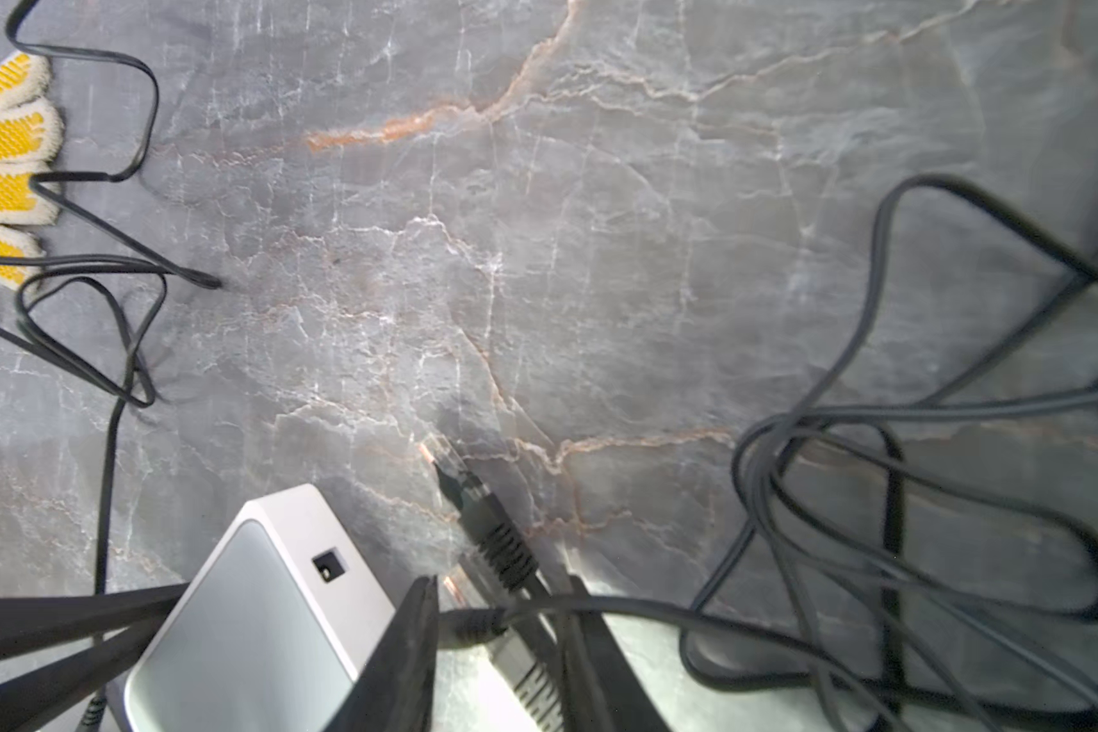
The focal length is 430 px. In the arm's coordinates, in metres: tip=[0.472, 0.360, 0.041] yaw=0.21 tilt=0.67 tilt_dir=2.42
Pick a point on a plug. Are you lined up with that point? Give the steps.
Plug: at (474, 511)
Where the gripper would land if lowered vertically: (514, 574)
Offset right in the image ≈ -0.010 m
Offset up in the image ≈ 0.013 m
Image right, in the arm's axes = (cos(yaw), sin(yaw)) = (cos(0.21), sin(0.21)) = (0.978, 0.208)
Image up, in the arm's axes = (-sin(yaw), cos(yaw)) = (-0.208, 0.978)
Move = offset right · image right + offset up · image up = -0.010 · (0.978, 0.208) + 0.013 · (-0.208, 0.978) = (-0.012, 0.011) m
Goal = tip + move = (0.472, 0.360) + (-0.012, 0.011) = (0.460, 0.371) m
Distance to move = √((-0.012)² + 0.011²) = 0.016 m
Lined up (within 0.02 m)? 0.016 < 0.02, so yes
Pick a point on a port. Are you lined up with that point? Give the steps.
Port: at (330, 565)
Where the gripper would land if lowered vertically: (514, 574)
Offset right in the image ≈ -0.060 m
Offset up in the image ≈ -0.007 m (as if seen from straight overhead; perspective puts the point's pixel above the landing spot)
Image right, in the arm's axes = (cos(yaw), sin(yaw)) = (cos(0.21), sin(0.21)) = (0.978, 0.208)
Image up, in the arm's axes = (-sin(yaw), cos(yaw)) = (-0.208, 0.978)
Move = offset right · image right + offset up · image up = -0.060 · (0.978, 0.208) + (-0.007) · (-0.208, 0.978) = (-0.057, -0.019) m
Goal = tip + move = (0.472, 0.360) + (-0.057, -0.019) = (0.415, 0.341) m
Distance to move = √((-0.057)² + (-0.019)²) = 0.060 m
Lined up (within 0.02 m)? 0.060 ≥ 0.02, so no
